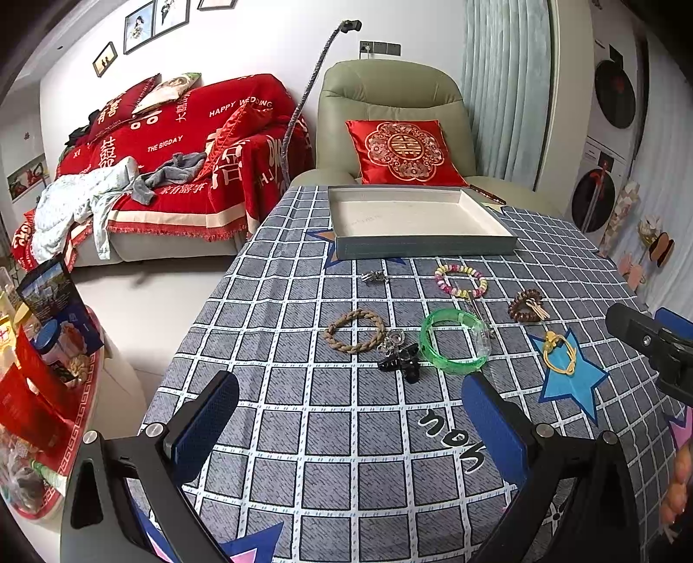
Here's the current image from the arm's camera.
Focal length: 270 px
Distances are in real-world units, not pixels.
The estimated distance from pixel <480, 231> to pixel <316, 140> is 38.1 inches.
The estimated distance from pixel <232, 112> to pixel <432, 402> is 65.0 inches.
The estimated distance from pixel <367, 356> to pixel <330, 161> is 41.9 inches.
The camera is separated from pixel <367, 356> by 9.5 inches.
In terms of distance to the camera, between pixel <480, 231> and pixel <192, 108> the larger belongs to pixel <192, 108>.
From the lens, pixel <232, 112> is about 45.4 inches away.
